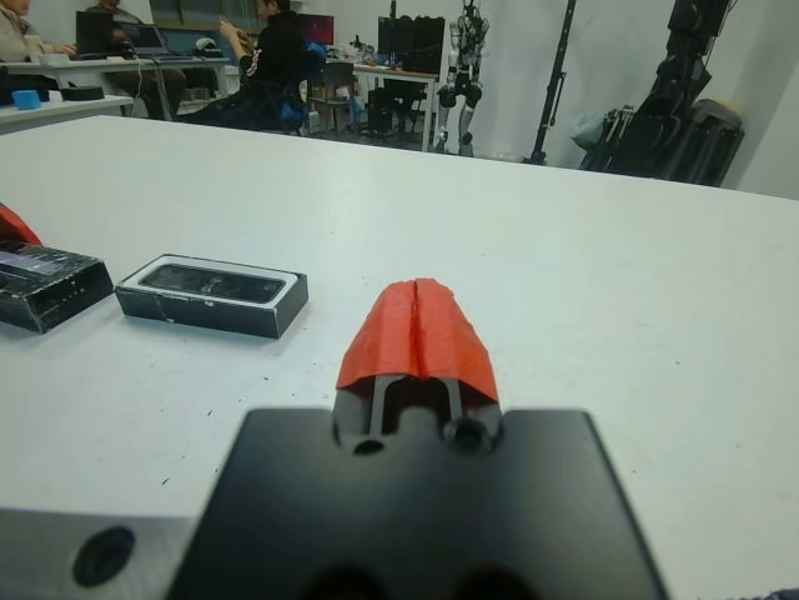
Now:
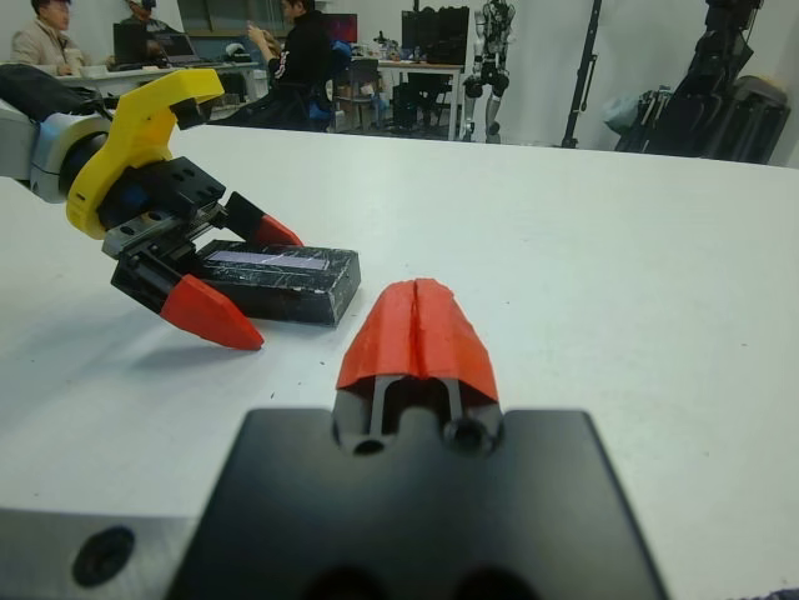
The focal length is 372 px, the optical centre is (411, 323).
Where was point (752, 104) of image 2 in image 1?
[709, 126]
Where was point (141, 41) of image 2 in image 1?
[107, 31]
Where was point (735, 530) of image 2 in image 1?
[660, 548]
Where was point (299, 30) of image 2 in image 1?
[272, 29]
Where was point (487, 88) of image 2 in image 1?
[461, 98]
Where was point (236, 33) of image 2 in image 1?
[208, 27]
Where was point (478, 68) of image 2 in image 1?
[452, 78]
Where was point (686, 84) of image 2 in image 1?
[647, 105]
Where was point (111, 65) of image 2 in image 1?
[73, 54]
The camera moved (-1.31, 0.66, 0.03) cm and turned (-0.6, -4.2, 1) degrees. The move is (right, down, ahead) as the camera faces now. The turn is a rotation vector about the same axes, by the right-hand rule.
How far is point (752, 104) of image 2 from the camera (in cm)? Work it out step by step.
Match in image 1: (709, 126)
Lens distortion: too large to triangulate
Estimated depth ~ 203.1 cm
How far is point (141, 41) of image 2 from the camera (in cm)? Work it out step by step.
Match in image 1: (107, 31)
Lens distortion: too large to triangulate
Estimated depth ~ 220.8 cm
